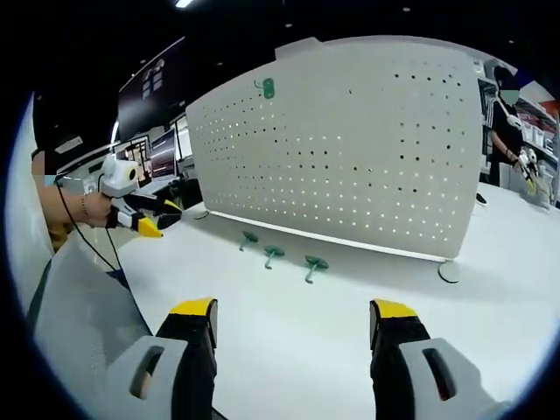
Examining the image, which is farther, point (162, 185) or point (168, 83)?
point (162, 185)

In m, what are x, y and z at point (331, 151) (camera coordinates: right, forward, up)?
(0.070, 0.297, 0.108)

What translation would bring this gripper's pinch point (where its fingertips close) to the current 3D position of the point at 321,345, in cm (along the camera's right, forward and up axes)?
(2.6, 5.0, -9.9)

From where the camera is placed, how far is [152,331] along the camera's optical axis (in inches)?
7.27

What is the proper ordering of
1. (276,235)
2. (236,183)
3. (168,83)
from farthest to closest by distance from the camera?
1. (168,83)
2. (236,183)
3. (276,235)

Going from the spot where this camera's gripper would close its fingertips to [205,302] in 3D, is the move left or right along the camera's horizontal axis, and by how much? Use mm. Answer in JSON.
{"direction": "left", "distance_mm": 60}

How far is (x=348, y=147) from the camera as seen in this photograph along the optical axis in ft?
0.910

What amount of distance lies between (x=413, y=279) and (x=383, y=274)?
0.054 meters

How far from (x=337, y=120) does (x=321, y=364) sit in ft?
1.121

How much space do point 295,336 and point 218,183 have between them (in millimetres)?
445

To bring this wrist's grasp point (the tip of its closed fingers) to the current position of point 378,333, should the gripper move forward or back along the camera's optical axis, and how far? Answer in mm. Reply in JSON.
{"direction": "back", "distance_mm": 52}

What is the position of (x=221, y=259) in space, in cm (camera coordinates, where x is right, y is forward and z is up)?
(-14.1, 35.6, -9.1)

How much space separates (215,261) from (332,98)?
0.375 metres

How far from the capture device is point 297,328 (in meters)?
0.204

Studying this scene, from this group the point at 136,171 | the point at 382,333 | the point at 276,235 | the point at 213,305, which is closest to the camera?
the point at 382,333

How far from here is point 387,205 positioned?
28.2 centimetres

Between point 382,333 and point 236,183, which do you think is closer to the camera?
point 382,333

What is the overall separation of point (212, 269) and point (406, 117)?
0.427 meters

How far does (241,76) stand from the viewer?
0.312 m

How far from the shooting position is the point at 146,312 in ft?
0.707

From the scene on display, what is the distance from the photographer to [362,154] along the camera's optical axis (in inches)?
10.64

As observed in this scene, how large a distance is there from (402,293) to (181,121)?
22.249 feet

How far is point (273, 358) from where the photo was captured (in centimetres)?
16.7

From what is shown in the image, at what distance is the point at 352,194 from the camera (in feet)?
1.017

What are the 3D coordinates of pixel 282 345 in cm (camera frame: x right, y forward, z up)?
(-1.0, 18.3, -15.7)

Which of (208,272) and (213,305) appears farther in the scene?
(208,272)

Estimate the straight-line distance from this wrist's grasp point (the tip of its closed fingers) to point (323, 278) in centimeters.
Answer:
16.7
